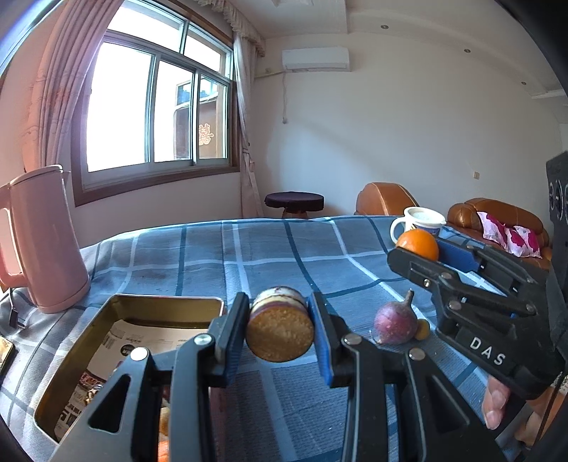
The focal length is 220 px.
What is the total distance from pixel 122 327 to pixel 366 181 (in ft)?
8.19

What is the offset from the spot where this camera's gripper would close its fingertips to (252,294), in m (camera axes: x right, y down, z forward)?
(-0.034, 0.035, 0.157)

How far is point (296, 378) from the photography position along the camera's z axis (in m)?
0.17

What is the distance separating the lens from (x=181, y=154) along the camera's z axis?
1556mm

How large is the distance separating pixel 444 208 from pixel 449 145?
0.77 m

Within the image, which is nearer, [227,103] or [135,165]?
[135,165]

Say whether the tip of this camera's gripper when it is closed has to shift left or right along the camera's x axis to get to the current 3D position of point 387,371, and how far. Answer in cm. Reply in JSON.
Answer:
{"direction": "right", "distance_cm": 4.1}

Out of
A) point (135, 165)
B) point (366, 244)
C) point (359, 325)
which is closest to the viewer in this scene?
point (359, 325)

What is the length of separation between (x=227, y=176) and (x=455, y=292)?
2209 millimetres

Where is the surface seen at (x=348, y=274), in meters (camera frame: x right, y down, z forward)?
(0.120, 0.052, 0.351)

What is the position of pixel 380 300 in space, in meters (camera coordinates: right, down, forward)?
(0.147, 0.081, 0.277)

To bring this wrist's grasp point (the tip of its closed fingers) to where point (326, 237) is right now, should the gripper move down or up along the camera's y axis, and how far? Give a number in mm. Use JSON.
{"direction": "up", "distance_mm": 46}

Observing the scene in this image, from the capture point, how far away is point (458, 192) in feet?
6.26

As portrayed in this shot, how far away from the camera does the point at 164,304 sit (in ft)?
0.69

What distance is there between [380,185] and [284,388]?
4.951ft

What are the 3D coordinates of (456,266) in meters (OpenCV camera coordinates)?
(0.136, 0.018, 0.123)

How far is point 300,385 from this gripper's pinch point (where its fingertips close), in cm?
9.8

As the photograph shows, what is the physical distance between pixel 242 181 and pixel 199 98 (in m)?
1.07

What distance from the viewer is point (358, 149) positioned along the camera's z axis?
214.2cm

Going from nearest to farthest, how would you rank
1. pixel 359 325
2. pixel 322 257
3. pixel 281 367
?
pixel 281 367 → pixel 359 325 → pixel 322 257

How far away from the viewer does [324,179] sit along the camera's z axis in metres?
2.38

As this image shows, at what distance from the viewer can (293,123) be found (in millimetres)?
2246

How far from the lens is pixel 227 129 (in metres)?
2.04

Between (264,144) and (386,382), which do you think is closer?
(386,382)

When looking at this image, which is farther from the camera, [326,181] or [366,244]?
[326,181]

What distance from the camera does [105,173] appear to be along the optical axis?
0.87 meters

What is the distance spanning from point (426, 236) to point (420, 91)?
2797 millimetres
